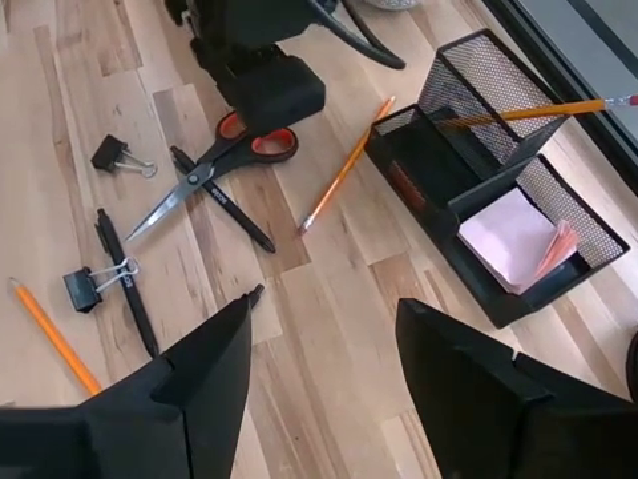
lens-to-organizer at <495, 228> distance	38 cm
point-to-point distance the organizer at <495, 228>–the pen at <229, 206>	23 cm
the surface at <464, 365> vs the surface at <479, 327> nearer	the surface at <464, 365>
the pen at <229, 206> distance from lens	38 cm
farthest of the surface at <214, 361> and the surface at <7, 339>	the surface at <7, 339>
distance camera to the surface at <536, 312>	37 cm
